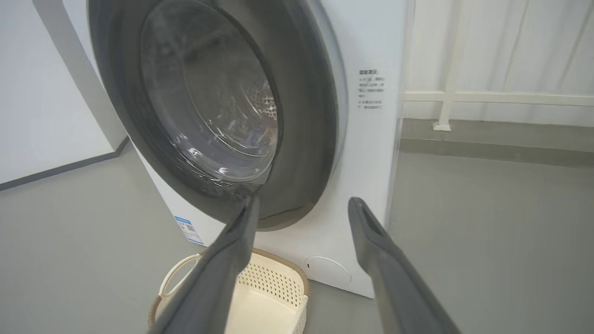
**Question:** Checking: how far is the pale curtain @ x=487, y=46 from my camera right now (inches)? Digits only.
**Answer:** 35

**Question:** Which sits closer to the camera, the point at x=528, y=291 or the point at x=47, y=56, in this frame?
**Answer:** point at x=528, y=291

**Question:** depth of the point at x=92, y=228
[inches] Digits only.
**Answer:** 37

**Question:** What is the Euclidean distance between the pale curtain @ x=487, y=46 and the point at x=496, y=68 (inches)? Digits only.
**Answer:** 4

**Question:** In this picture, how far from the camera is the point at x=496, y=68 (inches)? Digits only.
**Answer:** 36

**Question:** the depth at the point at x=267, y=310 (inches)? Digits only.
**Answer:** 22

